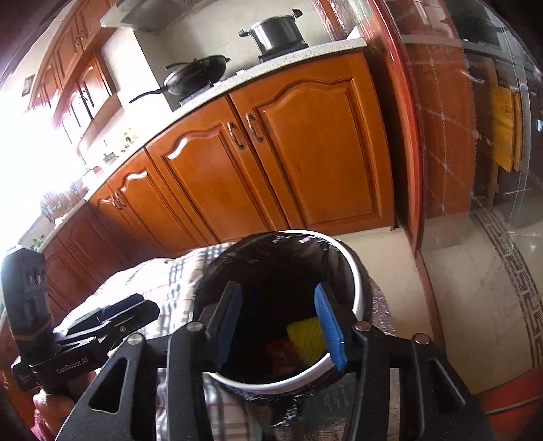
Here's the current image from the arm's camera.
Operator: Is it point 431,296 or point 189,158 that's closer to the camera?
Robot: Point 431,296.
Operator: What's the camera's distance to point 344,213? Round it.
Robot: 77 cm.
Operator: Is point 439,182 or is point 333,111 the farther one from the camera?
Robot: Point 333,111.
